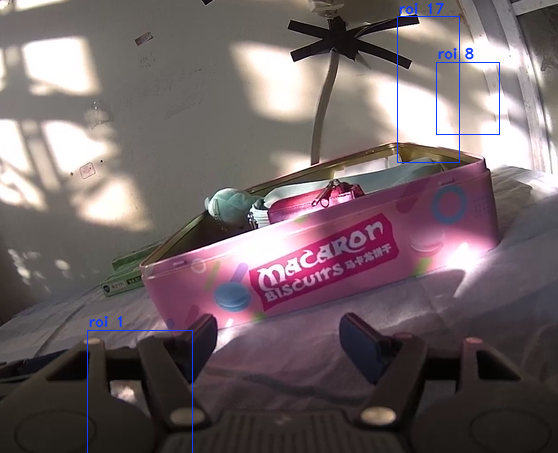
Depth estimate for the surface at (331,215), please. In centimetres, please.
Approximately 21.8 cm
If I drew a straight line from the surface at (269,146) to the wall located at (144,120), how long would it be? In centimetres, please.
Approximately 22.0 cm
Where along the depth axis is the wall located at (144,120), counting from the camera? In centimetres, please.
Approximately 49.9 cm
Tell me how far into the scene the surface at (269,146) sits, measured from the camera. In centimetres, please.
Approximately 51.3 cm
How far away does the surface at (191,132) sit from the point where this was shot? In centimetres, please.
Approximately 50.7 cm
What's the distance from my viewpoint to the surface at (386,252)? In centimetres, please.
Approximately 22.2 cm
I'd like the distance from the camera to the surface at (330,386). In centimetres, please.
Approximately 15.8 cm
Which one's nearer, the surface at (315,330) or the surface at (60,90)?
The surface at (315,330)
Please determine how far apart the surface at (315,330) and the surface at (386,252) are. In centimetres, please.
Approximately 7.5 cm
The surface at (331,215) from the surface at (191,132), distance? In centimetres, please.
Approximately 37.2 cm
